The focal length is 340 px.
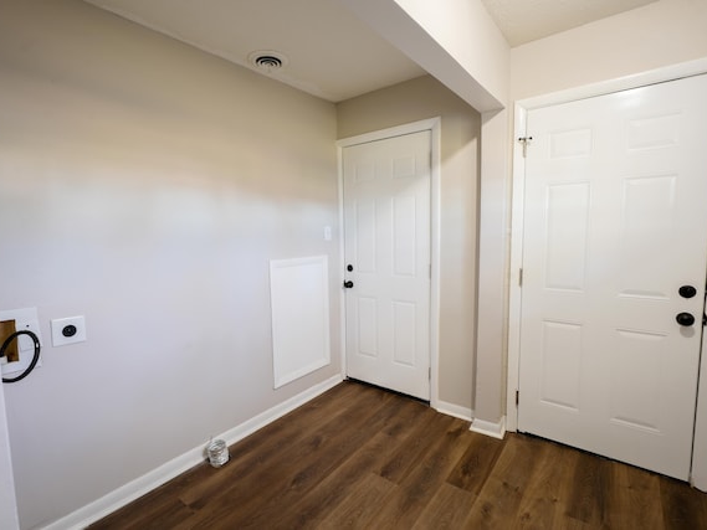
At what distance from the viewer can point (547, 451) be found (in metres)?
2.13

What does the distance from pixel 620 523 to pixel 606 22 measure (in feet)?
8.16

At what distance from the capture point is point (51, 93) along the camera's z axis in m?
1.42

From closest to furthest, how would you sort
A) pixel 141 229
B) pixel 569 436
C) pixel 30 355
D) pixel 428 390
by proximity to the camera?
1. pixel 30 355
2. pixel 141 229
3. pixel 569 436
4. pixel 428 390

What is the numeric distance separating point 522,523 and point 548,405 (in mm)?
800

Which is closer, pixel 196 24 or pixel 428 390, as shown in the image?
pixel 196 24

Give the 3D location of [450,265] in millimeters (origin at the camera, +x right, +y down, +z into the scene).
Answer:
(695, 0, 2480)

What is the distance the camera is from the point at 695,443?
5.94 feet

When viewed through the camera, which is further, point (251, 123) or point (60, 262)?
point (251, 123)

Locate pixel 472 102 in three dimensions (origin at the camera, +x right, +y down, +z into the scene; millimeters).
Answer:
(702, -964, 2037)

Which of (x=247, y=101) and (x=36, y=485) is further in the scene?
(x=247, y=101)

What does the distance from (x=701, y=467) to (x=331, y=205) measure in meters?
2.74

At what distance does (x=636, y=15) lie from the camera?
178cm

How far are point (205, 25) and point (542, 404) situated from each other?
2961 mm

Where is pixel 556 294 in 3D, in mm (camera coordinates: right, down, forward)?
(1239, 183, 2133)

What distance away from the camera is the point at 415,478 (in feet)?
6.28

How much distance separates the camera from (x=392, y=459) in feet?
6.77

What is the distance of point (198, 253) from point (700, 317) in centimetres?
268

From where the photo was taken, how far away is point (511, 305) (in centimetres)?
226

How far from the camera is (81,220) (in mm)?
1519

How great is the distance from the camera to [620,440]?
2005 millimetres

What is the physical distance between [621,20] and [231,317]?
8.97ft

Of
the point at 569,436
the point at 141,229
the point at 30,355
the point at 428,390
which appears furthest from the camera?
the point at 428,390
